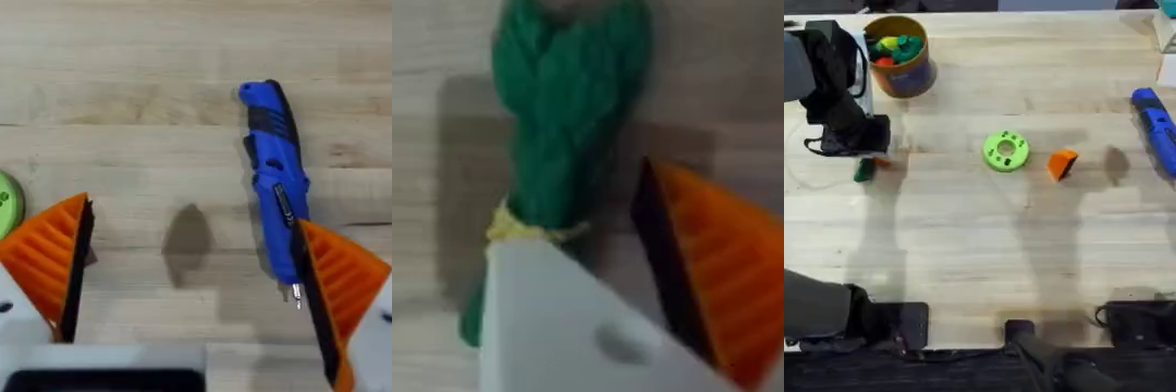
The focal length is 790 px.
1. What's the range from the camera to the vegetable seen at (560,126)?
19.5 cm
2. If you measured straight from the spot at (410,31) to the vegetable seen at (560,126) with a ruler, what would you get?
4.4 cm
3. Camera distance of the spot at (755,115)?
20.0 cm
4. Distance of the spot at (514,221) from the lens?
20.4 cm
